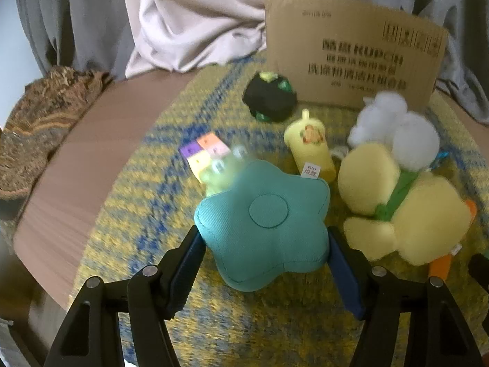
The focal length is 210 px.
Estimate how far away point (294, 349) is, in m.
0.105
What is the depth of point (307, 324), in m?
0.116
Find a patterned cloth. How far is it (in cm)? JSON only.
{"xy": [290, 333], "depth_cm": 11.3}
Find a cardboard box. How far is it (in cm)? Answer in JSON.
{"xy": [340, 51], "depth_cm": 21.2}
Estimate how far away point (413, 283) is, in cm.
6.5
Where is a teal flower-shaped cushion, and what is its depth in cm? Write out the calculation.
Pixel: (263, 227)
Opposite edges: (205, 242), (329, 200)
Apparent span = sqrt((329 - 205)**2 + (242 - 200)**2) = 131 px
Physical span ~ 7.2 cm
Distance from the camera = focal length * physical span / apparent span = 210 * 7.2 / 131 = 11.5 cm
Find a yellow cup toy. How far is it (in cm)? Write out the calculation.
Pixel: (304, 135)
Opposite edges: (293, 157), (325, 141)
Apparent span = sqrt((325 - 293)**2 + (157 - 141)**2) = 36 px
Physical span ~ 3.2 cm
Distance from the camera = focal length * physical span / apparent span = 210 * 3.2 / 36 = 18.7 cm
